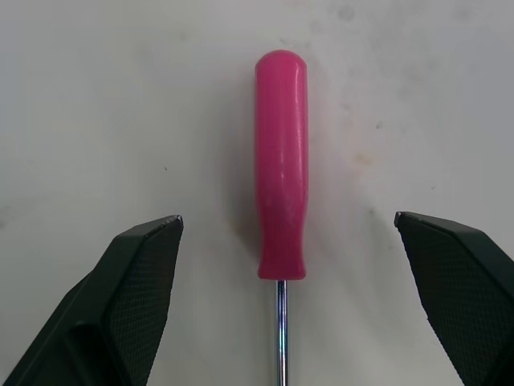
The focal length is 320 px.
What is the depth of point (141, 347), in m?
0.068
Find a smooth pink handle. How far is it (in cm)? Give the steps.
Location: (281, 71)
Endpoints: (281, 51), (281, 279)
Apparent size = 279 - 51 = 228 px
True size: about 8.3 cm
Depth = focal length * true size / apparent size = 320 * 8.3 / 228 = 11.6 cm
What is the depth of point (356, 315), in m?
0.125
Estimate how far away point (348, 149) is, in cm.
13.3
